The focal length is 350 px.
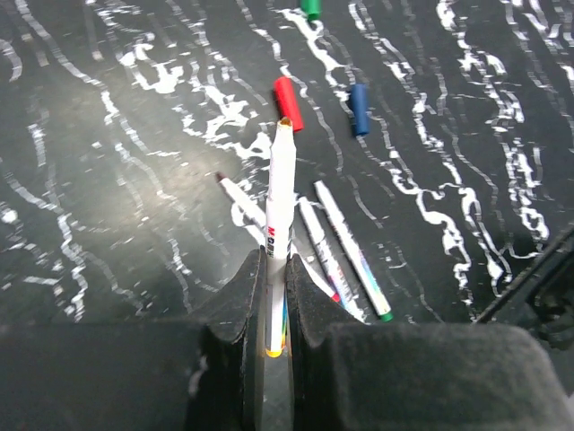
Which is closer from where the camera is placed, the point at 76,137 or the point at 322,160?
the point at 76,137

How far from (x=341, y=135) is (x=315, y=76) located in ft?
0.175

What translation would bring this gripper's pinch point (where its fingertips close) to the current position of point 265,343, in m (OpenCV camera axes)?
(-0.005, 0.039, 0.013)

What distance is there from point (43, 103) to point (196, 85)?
10.2 centimetres

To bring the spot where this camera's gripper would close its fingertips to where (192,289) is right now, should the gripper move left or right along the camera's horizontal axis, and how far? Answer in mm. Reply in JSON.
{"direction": "left", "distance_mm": 61}

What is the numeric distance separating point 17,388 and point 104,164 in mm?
234

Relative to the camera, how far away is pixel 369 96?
0.310m

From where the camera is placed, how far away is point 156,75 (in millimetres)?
253

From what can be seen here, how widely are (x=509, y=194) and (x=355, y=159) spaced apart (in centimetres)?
18.0

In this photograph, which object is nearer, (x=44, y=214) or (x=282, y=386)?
(x=44, y=214)

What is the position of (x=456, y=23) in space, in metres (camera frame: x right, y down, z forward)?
(0.177, -0.195, 0.350)

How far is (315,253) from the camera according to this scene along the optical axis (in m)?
0.281

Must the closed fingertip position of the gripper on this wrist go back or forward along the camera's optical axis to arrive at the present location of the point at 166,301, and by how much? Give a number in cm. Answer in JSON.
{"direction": "forward", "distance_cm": 9.4}

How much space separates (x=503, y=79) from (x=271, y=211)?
368 millimetres

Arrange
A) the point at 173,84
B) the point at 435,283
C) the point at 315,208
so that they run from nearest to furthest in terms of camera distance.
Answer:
1. the point at 173,84
2. the point at 315,208
3. the point at 435,283

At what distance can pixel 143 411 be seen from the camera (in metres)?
0.031

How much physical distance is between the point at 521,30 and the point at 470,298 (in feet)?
0.973

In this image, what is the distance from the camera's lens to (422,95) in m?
0.329

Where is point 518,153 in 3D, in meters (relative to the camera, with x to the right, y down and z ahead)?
(0.249, -0.066, 0.363)

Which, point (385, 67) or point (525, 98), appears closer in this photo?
point (385, 67)

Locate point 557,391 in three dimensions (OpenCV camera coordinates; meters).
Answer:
(0.024, 0.015, 0.030)

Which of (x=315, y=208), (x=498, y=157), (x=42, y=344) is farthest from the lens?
(x=498, y=157)

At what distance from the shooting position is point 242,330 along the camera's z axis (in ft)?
0.243

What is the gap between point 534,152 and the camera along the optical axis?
0.371 m

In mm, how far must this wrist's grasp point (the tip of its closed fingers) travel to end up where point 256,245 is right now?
118

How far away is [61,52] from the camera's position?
23.4 centimetres

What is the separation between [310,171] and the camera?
0.937ft
